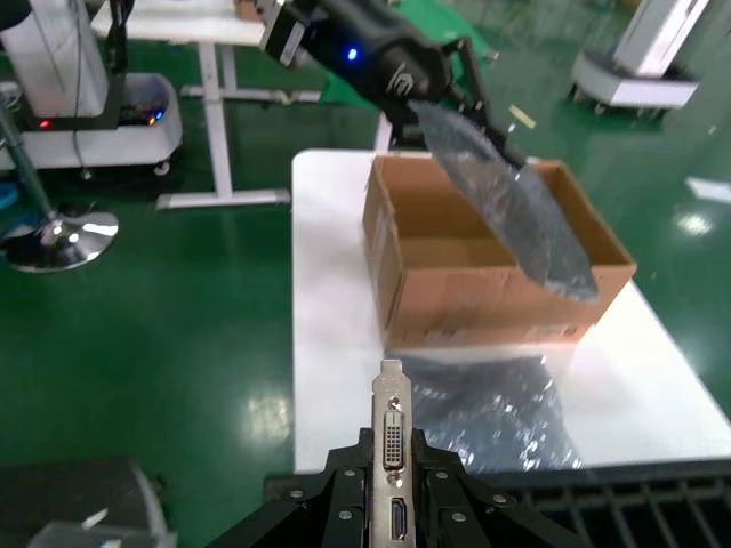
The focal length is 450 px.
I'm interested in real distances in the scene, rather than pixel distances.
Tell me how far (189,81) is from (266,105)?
508 millimetres

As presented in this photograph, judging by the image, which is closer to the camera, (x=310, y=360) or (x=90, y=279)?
(x=310, y=360)

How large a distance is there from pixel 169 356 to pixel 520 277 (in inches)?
45.20

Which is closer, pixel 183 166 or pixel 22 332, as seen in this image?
pixel 22 332

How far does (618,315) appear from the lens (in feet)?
2.406

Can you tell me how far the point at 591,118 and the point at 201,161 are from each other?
8.078 feet

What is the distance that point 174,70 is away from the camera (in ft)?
8.705

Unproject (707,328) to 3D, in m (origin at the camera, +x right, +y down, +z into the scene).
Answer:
(1.327, 0.201, 1.729)

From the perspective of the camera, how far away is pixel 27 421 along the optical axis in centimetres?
116.2

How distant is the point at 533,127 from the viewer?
2732 millimetres

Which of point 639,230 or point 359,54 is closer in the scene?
point 359,54

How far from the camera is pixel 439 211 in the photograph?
768 millimetres

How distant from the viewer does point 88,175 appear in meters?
1.849

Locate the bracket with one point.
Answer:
[392,452]

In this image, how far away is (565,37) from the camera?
4083mm

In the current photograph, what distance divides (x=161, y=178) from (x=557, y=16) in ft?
14.565

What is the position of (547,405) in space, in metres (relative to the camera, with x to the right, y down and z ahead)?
(0.232, 0.167, 0.576)

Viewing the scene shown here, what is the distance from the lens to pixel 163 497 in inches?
42.59
